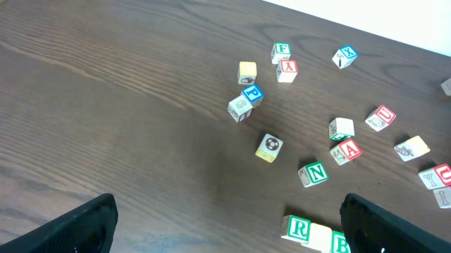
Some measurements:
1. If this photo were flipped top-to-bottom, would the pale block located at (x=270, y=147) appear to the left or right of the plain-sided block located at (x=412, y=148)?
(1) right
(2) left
2
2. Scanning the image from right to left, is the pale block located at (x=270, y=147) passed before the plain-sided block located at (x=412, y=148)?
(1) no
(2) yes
1
